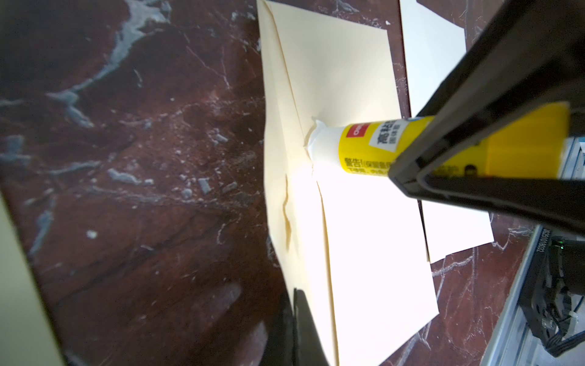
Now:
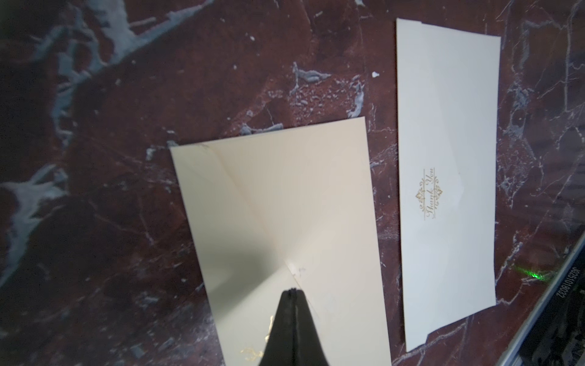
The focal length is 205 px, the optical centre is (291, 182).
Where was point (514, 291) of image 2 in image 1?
[505, 240]
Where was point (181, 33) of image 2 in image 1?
out of view
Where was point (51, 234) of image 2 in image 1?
[149, 49]
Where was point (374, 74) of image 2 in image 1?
[387, 22]
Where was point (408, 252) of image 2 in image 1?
hidden
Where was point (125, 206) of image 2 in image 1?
[211, 49]
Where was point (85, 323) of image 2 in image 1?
[163, 140]
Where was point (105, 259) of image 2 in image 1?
[189, 87]
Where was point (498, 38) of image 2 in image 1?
[462, 29]
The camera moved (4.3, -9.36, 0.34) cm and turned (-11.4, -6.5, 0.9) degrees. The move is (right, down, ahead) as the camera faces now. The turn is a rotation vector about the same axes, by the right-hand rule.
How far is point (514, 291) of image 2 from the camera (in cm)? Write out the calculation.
In image 1: (505, 240)
Lens distortion: small, but non-square pixels can throw off triangulation
Depth by eye ~ 21.2 cm
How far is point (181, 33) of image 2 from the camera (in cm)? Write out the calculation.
In image 1: out of view, so can't triangulate
Depth by eye ~ 9.3 cm
